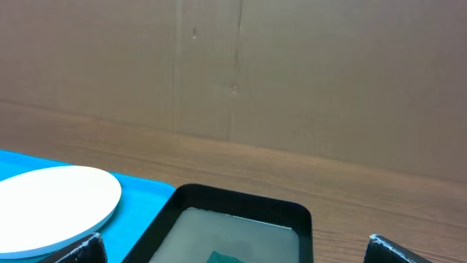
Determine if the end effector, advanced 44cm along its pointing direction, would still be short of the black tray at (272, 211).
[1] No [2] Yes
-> 1
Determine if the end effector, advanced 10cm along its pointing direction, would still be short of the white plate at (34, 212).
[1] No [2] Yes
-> 2
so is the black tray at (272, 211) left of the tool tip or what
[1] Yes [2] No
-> 2
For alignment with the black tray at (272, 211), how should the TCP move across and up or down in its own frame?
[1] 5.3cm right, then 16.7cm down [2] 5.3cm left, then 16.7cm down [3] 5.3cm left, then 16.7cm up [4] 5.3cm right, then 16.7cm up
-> 1
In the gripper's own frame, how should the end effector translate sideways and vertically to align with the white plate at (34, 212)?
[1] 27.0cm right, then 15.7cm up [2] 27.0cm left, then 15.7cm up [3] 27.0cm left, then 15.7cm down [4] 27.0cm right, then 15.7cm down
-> 3
